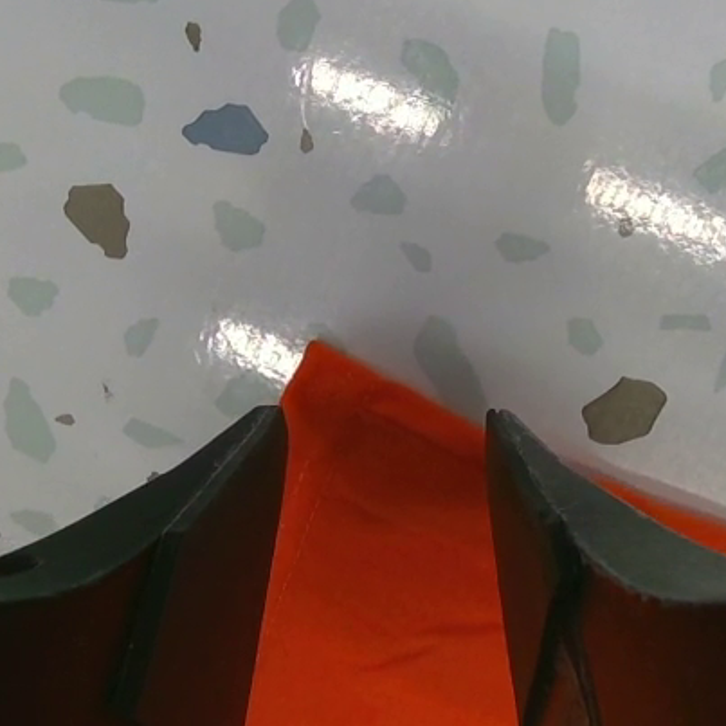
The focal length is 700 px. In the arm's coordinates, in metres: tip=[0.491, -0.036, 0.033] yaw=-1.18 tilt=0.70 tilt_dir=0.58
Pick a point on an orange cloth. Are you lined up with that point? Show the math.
Orange cloth: pixel (381, 642)
Where the gripper would land, going straight down: (397, 400)
Offset right in the image ≈ -0.004 m
Offset up in the image ≈ -0.062 m
Image right, in the arm's axes = (cos(yaw), sin(yaw)) = (cos(-1.18), sin(-1.18)) = (0.381, -0.925)
Image up, in the arm's axes = (-sin(yaw), cos(yaw)) = (0.925, 0.381)
Move = offset right * image right + offset up * image up = -0.004 * (0.381, -0.925) + (-0.062) * (0.925, 0.381) = (-0.059, -0.020) m
Target = tip + move = (0.491, -0.036) + (-0.059, -0.020) = (0.432, -0.056) m
Distance to move = sqrt((-0.059)^2 + (-0.020)^2) = 0.062 m
Lined up (within 0.02 m)? 0.062 >= 0.02, so no
